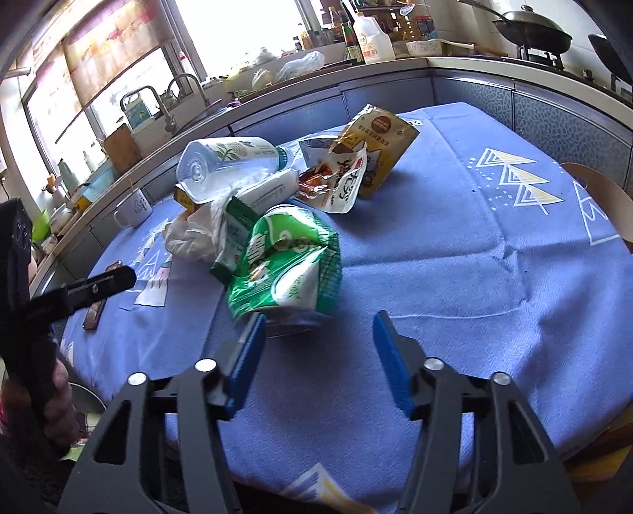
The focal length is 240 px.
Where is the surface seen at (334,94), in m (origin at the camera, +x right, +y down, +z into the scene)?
(0.052, -0.540, 0.670)

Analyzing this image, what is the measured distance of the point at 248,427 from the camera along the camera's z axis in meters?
0.14

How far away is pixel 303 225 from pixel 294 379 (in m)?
0.11

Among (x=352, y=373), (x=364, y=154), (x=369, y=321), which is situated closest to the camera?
(x=352, y=373)

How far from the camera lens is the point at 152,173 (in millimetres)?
676

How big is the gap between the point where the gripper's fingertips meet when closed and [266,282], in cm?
5.3

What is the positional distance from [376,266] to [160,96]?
139.8cm

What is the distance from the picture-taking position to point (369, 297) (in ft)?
0.59

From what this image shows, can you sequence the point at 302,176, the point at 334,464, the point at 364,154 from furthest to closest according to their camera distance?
the point at 302,176
the point at 364,154
the point at 334,464

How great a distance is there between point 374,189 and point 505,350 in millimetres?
208

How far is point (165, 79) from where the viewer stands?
890mm

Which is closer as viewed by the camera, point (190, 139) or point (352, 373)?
point (352, 373)

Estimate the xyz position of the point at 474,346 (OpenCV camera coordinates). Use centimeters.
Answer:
(10.0, 5.6, 12.6)

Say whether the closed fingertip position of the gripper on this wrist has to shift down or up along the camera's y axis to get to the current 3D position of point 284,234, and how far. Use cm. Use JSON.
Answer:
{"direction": "up", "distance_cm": 5.4}

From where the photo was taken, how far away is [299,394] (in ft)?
0.48

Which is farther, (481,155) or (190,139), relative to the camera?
(190,139)

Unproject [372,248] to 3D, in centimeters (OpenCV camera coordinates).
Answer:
(4.7, -0.9, 21.2)

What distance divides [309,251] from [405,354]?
0.10m

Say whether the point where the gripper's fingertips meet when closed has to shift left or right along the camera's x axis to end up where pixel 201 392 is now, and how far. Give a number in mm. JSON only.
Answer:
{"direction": "left", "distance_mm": 37}

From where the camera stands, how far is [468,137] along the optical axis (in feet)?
0.96

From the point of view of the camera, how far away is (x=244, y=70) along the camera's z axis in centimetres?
92.0

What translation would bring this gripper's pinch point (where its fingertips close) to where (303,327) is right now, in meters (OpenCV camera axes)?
(-0.011, 0.008, 0.025)

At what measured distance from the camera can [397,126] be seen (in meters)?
0.23

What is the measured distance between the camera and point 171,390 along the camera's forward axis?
6.3cm

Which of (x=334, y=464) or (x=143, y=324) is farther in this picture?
(x=143, y=324)

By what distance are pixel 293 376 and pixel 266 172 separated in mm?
242

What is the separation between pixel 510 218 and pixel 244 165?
0.29m
